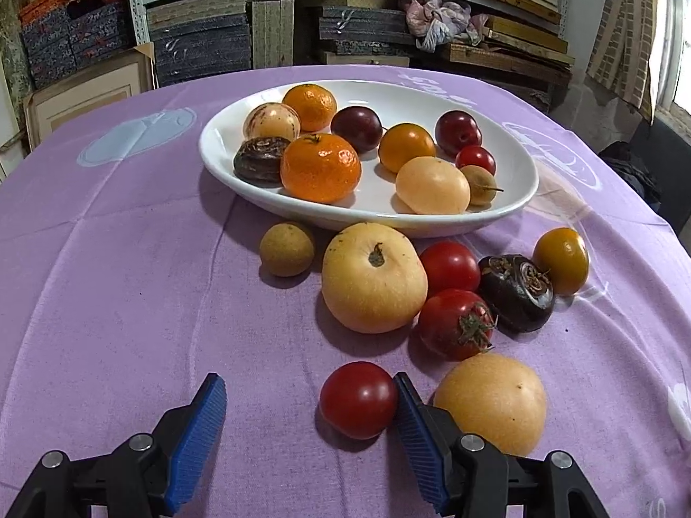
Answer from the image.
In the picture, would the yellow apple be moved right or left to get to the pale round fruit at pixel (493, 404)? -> right
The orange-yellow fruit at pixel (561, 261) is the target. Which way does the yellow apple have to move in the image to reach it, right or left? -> right
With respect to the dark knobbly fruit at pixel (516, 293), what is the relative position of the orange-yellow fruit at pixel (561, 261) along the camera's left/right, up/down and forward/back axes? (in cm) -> right 3.9 cm, up 1.7 cm and forward 0.7 cm
